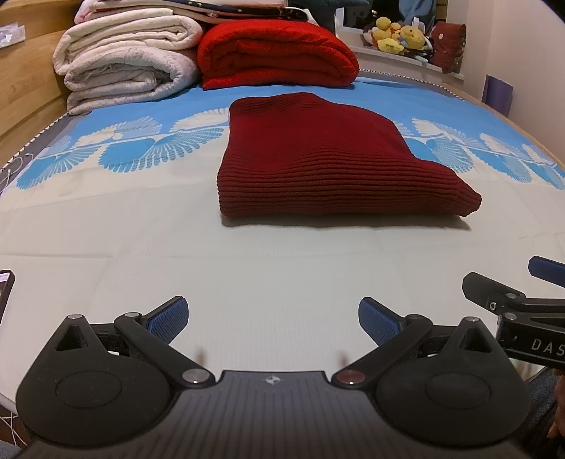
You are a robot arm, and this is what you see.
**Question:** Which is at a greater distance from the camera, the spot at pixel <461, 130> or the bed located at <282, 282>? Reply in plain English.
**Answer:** That's the spot at pixel <461, 130>.

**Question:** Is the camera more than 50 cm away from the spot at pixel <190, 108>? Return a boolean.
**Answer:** True

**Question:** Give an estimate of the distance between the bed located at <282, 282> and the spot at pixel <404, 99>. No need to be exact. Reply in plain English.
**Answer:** roughly 98 cm

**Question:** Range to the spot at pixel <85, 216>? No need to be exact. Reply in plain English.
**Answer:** Roughly 33 cm.

